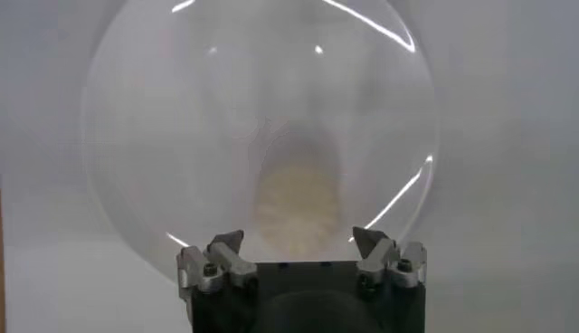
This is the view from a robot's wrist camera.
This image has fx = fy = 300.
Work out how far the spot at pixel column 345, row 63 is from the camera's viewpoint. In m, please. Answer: 0.294 meters.
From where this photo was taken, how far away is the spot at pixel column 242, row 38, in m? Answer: 0.284 meters.
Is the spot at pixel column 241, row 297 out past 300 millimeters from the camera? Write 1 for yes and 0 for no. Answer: 0
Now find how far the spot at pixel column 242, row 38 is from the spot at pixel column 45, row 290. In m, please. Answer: 0.296 meters.
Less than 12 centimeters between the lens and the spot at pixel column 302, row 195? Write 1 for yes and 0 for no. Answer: 0
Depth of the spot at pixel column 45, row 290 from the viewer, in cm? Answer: 27.0 centimeters.
